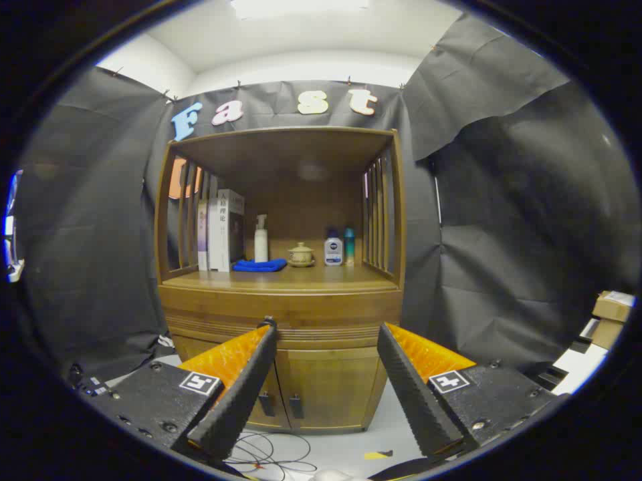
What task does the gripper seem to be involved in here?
It seems to be approaching a wooden cabinet, perhaps to pick up or arrange the items on its shelf.

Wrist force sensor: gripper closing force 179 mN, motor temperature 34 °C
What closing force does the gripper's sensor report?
The sensor reports a closing force of 179 mN.

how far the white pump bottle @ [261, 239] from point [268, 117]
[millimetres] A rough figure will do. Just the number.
980

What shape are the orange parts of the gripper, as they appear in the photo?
Roughly triangular

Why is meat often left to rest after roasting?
Resting lets the juices redistribute, so less of them run out when the meat is cut.

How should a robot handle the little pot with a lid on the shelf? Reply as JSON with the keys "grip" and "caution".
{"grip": "hold the body gently from both sides", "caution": "keep it upright so the lid does not fall off"}

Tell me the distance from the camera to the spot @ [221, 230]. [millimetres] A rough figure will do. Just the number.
579

